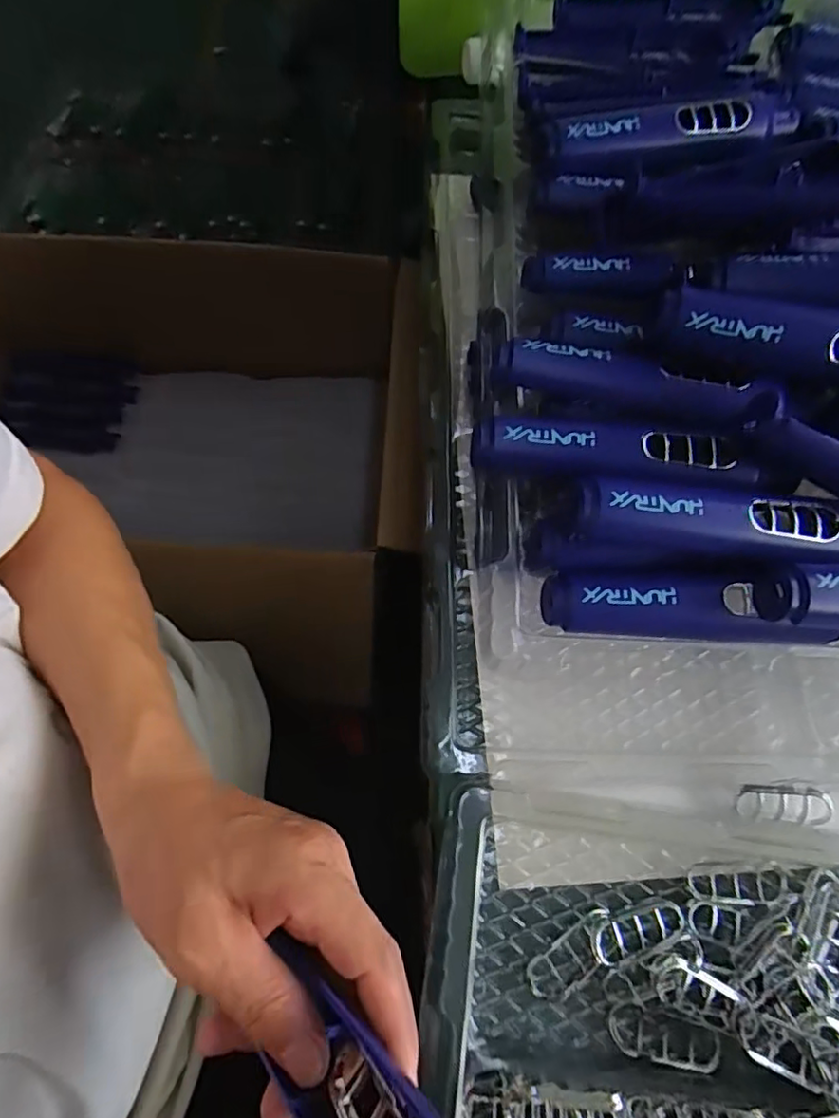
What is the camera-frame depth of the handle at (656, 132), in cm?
38.4
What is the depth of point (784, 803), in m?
0.328
